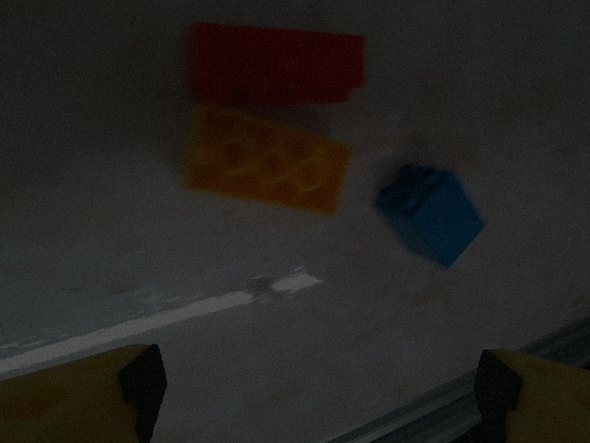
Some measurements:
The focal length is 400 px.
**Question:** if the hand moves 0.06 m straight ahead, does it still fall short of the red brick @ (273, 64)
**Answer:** yep

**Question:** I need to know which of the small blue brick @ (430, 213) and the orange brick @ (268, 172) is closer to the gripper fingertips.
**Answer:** orange brick

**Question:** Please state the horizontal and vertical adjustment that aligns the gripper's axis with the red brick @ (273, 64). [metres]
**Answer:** 0.016 to the left; 0.060 up

